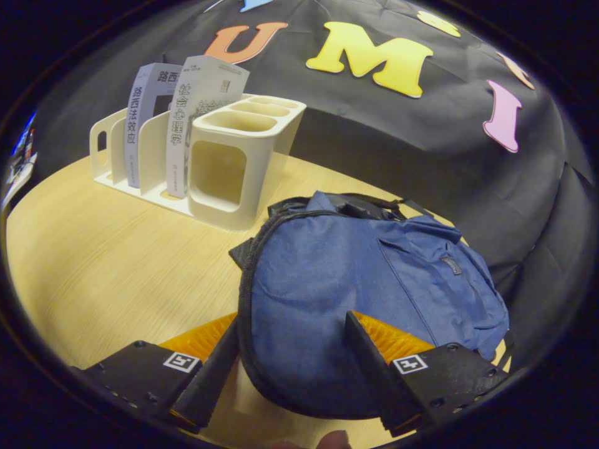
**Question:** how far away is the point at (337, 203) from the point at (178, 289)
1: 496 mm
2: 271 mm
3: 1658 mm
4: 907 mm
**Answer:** 2

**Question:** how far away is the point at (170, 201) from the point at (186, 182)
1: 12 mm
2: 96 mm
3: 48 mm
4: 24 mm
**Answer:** 3

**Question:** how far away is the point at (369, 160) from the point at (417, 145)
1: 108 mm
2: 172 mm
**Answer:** 2

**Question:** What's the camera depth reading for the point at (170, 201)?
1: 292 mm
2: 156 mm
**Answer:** 1

